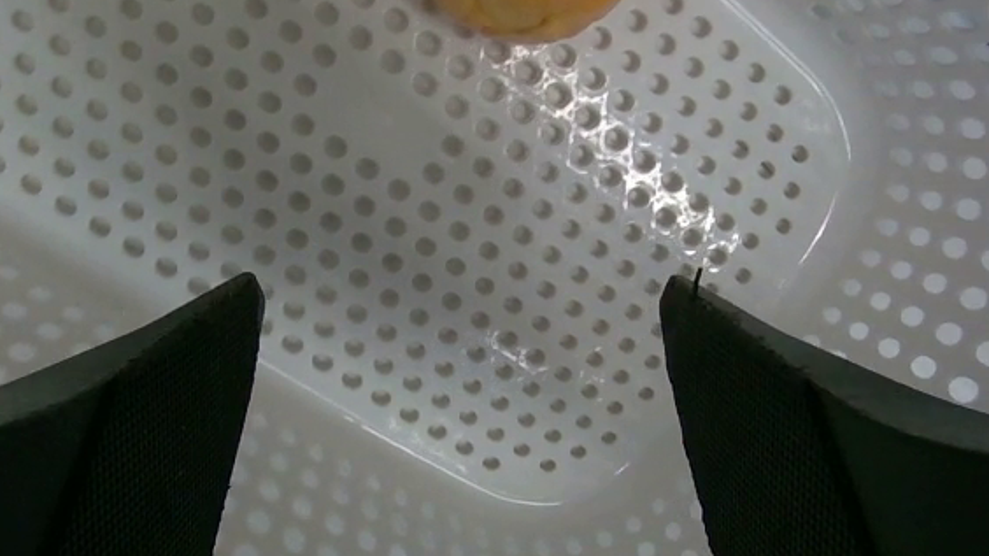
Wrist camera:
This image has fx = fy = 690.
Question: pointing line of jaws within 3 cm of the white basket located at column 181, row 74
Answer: No

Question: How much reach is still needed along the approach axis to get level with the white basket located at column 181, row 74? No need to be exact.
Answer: About 9 cm

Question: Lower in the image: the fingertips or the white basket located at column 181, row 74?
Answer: The fingertips

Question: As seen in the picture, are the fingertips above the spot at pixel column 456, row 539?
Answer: Yes

